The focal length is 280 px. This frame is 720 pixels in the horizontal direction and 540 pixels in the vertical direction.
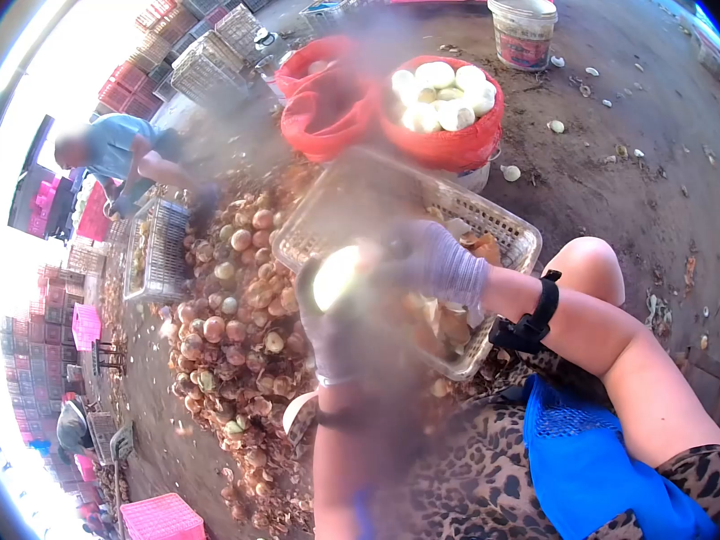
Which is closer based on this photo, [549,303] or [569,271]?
[549,303]

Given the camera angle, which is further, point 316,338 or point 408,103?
point 408,103

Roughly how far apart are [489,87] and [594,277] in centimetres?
46.5

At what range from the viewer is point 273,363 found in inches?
37.00

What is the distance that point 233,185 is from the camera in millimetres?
1254

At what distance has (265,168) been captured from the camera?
46.11 inches

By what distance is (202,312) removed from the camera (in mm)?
964

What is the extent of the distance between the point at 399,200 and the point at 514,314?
558 millimetres

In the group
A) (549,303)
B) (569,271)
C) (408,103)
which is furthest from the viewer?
(408,103)

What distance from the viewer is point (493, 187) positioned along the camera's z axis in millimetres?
824

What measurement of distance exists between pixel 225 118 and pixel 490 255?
1879 mm

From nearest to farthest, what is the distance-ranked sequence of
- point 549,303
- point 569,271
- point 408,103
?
point 549,303
point 569,271
point 408,103

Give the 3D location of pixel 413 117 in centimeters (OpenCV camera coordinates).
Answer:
(11.2, -33.5, 53.4)

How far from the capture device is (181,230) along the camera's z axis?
123.5 centimetres

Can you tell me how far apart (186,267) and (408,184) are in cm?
112.7

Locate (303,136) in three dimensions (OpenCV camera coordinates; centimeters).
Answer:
(-14.5, -33.7, 63.2)

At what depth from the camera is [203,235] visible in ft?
3.997

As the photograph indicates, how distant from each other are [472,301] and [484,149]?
0.484 m

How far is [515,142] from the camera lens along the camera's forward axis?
819mm

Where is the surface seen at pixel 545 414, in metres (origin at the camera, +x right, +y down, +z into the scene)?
(0.195, 0.153, 0.215)

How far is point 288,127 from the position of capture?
0.665 metres

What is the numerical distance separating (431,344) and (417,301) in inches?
4.49
